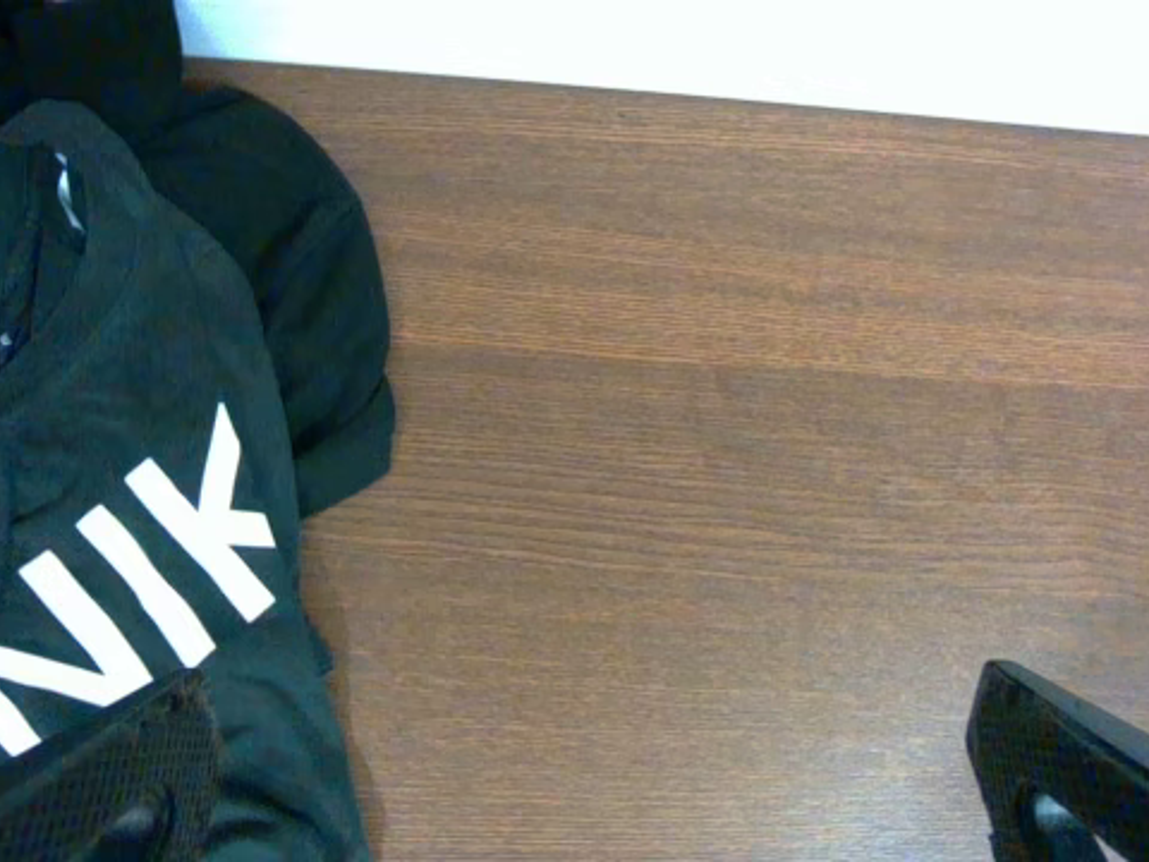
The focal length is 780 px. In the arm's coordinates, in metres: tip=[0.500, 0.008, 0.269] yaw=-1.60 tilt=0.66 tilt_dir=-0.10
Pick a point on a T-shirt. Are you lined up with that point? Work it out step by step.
T-shirt: at (68, 518)
Where the gripper would land, going straight down: (564, 623)
Offset right in the picture ~ -0.219 m
Offset up in the picture ~ 0.044 m
Picture right, in the arm's axes = (cos(yaw), sin(yaw)) = (cos(-1.60), sin(-1.60)) = (-0.029, -1.000)
Picture up, in the arm's axes = (-sin(yaw), cos(yaw)) = (1.000, -0.029)
Move = offset right * picture right + offset up * picture up = -0.219 * (-0.029, -1.000) + 0.044 * (1.000, -0.029) = (0.050, 0.218) m
Goal = tip + move = (0.500, 0.008) + (0.050, 0.218) = (0.550, 0.226) m
Distance to move = sqrt(0.050**2 + 0.218**2) = 0.224 m
Lined up (within 0.02 m)? 0.224 >= 0.02, so no
